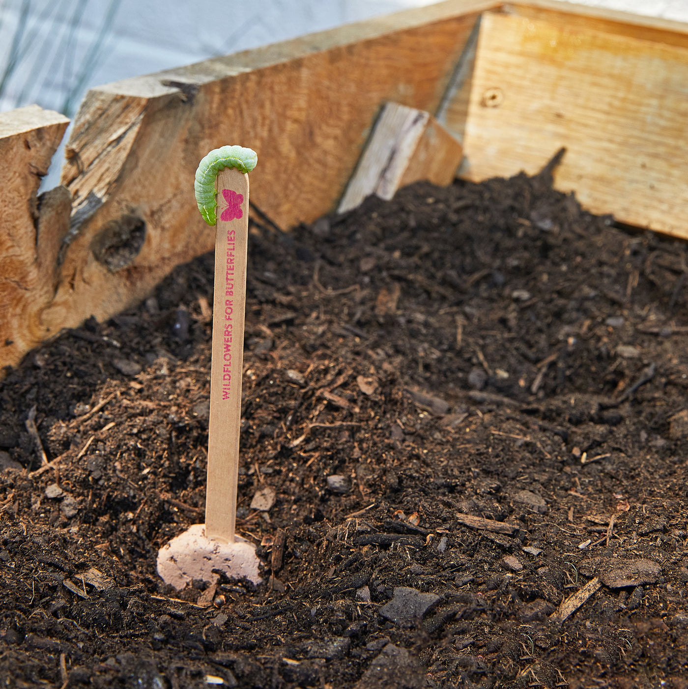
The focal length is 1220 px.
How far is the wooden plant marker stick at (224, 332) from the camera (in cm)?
32.9
